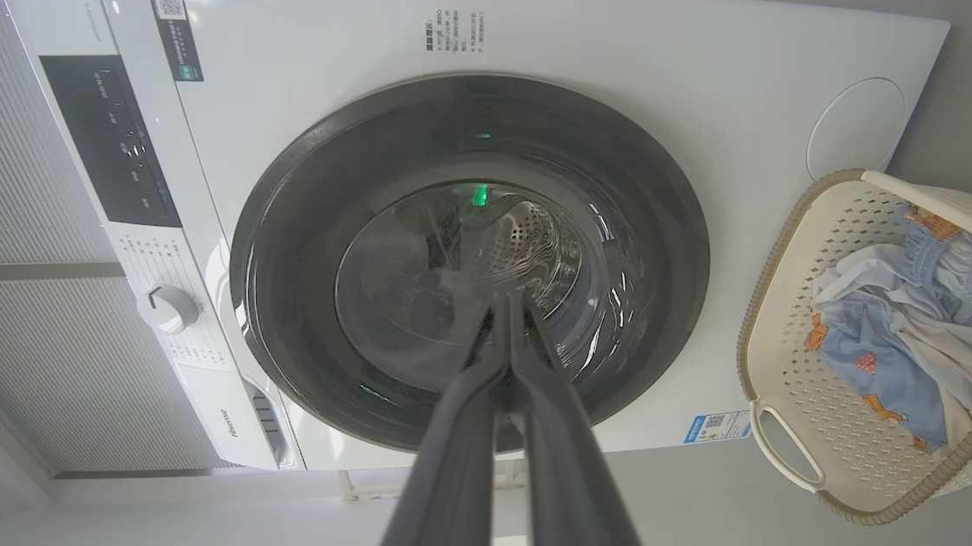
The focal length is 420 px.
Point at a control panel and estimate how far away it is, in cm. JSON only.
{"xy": [109, 142], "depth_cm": 36.0}
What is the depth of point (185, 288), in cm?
43.8
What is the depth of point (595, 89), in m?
0.367
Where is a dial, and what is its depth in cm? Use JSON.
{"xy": [169, 308], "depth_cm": 43.3}
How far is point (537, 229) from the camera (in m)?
0.482
